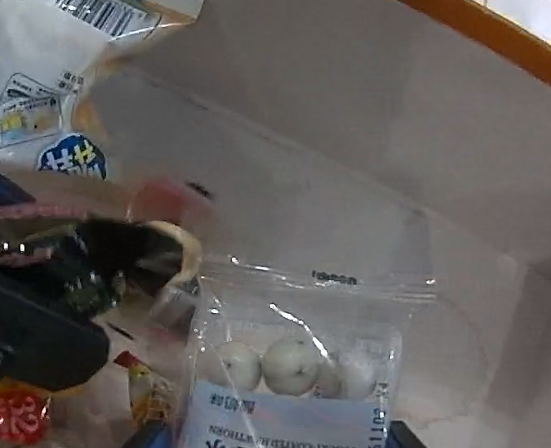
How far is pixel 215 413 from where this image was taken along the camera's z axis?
0.14 m

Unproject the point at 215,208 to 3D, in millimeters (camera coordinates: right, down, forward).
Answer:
(-24, -6, 241)

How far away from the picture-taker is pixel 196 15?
0.675 feet

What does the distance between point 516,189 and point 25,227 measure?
16.8 cm

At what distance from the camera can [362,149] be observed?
0.24 meters

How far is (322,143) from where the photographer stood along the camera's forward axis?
9.77 inches

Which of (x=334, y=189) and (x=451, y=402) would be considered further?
(x=334, y=189)

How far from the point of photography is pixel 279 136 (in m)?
0.26

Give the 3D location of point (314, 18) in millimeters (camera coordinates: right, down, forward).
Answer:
(12, -65, 187)

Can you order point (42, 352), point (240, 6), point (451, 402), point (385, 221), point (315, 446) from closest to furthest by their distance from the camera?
point (42, 352) < point (315, 446) < point (240, 6) < point (451, 402) < point (385, 221)

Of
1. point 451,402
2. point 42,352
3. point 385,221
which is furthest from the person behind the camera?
point 385,221

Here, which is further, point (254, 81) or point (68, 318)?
point (254, 81)

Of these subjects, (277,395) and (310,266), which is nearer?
(277,395)

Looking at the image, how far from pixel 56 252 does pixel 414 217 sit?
0.548 feet

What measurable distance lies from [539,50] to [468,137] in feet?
0.17

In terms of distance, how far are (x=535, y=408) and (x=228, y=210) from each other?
14.7 cm

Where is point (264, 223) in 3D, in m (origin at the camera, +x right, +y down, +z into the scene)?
(-0.004, 0.000, 0.243)

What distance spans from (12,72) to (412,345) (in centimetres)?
17.7

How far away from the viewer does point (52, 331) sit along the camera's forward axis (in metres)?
0.11

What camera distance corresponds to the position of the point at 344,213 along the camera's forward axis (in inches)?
9.81

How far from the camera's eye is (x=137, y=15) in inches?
7.67

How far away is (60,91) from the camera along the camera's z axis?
0.19 m
